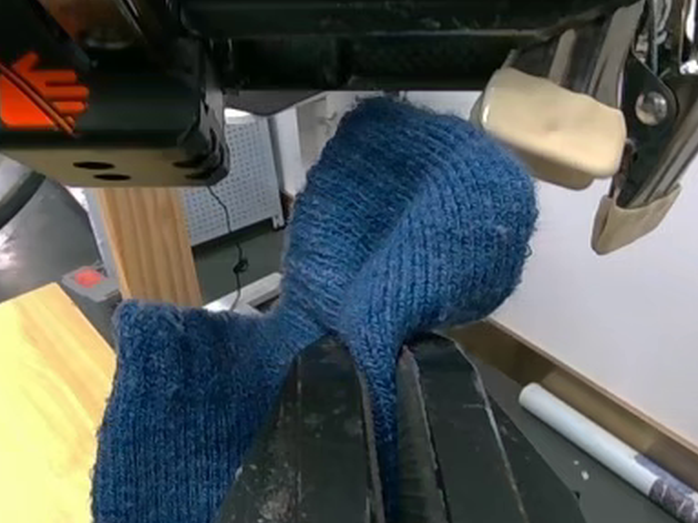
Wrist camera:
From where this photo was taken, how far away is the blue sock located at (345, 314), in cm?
About 10.0cm.

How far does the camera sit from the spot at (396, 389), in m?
About 0.087m.

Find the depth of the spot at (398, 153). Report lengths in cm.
About 11.0cm.

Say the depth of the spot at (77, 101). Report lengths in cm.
About 9.2cm.

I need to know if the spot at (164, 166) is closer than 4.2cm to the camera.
No.

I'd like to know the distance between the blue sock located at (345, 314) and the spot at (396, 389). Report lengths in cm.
About 1.6cm.

